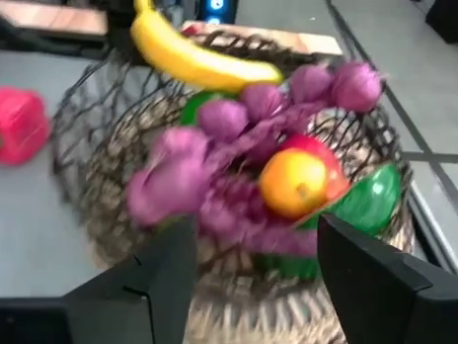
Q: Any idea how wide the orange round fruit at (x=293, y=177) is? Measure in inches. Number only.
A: 2.1
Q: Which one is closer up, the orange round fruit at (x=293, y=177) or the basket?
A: orange round fruit
